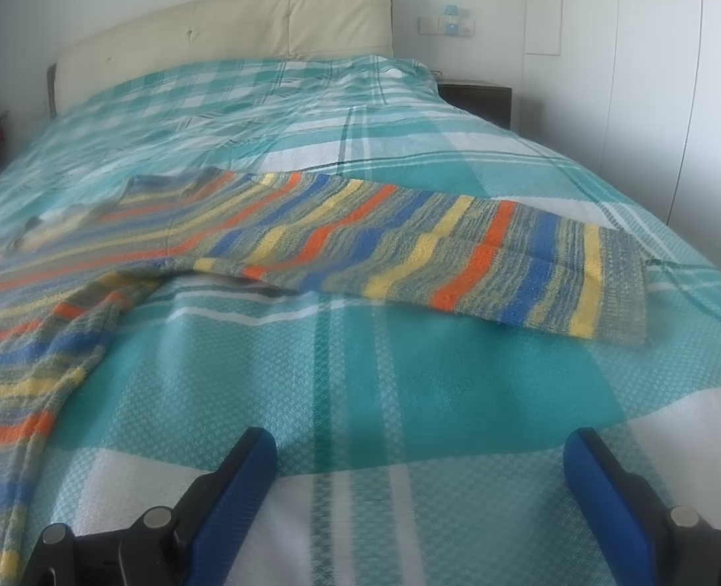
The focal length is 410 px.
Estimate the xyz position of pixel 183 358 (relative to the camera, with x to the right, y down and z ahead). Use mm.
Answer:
(-69, 24, 145)

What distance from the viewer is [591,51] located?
102.9cm

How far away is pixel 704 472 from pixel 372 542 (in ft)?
0.326

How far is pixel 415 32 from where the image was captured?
59.11 inches

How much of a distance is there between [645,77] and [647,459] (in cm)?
118.3

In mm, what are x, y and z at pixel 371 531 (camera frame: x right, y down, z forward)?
(1, 58, 88)

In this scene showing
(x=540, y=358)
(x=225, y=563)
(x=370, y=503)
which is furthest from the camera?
(x=540, y=358)

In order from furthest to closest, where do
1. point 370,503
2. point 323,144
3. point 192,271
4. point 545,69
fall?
point 545,69 → point 323,144 → point 192,271 → point 370,503

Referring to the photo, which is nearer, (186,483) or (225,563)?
(225,563)

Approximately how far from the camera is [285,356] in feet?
0.469

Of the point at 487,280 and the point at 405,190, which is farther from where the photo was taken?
the point at 405,190

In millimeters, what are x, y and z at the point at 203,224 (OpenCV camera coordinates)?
(-104, -46, 253)

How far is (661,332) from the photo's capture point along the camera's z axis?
134 mm

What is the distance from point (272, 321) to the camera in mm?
161

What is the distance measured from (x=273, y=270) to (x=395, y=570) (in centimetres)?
14.4

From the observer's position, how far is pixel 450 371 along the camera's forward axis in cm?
13.0

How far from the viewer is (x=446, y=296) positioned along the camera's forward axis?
6.38 inches

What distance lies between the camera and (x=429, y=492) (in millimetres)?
96

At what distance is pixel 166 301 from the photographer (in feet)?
0.593

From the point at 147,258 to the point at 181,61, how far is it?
154.1cm

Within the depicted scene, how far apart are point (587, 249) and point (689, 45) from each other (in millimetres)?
972

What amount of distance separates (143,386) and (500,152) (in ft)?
1.026

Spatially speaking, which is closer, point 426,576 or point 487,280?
point 426,576
